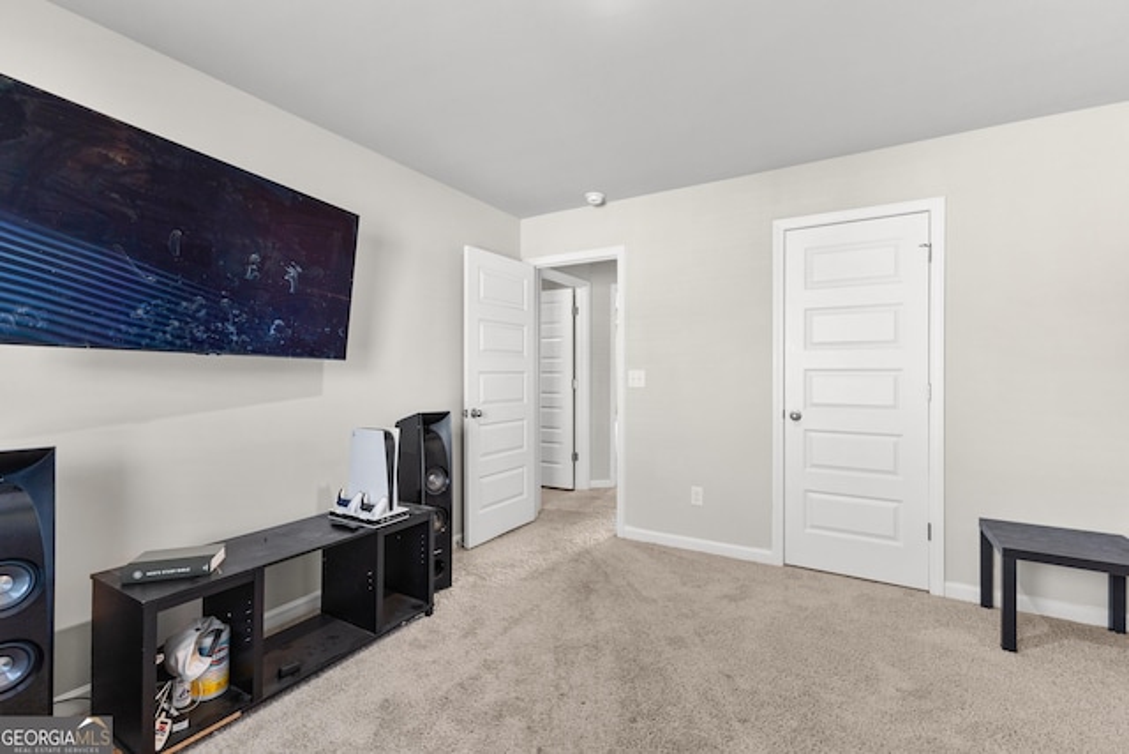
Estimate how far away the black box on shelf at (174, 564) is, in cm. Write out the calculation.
Opposite edges: (124, 569), (226, 557)
Real size ≈ 33.9 cm
Apparent size = √((226 − 124)² + (569 − 557)²) = 103 px
Focal length ≈ 510 px
Distance = focal length × real size ÷ apparent size = 510 × 33.9 ÷ 103 = 167.9 cm
